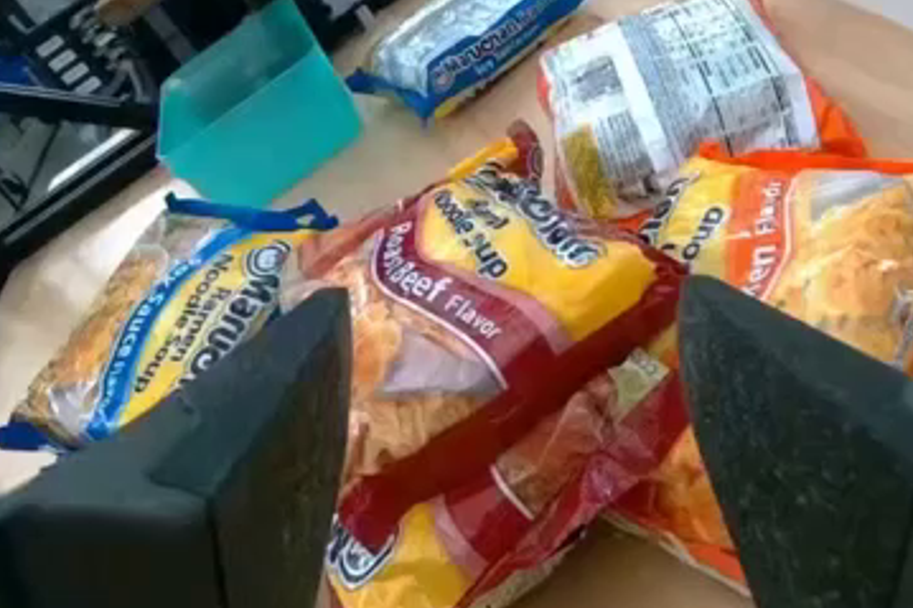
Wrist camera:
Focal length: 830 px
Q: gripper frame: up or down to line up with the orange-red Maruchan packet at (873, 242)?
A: Down
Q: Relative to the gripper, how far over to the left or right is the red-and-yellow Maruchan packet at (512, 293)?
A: Right 1.3 centimetres
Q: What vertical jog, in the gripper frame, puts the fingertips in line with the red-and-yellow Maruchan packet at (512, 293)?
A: Down 5.7 centimetres
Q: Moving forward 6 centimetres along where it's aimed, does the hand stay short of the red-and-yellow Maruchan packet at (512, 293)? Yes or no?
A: Yes
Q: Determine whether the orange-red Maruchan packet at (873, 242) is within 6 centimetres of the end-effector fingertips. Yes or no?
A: No
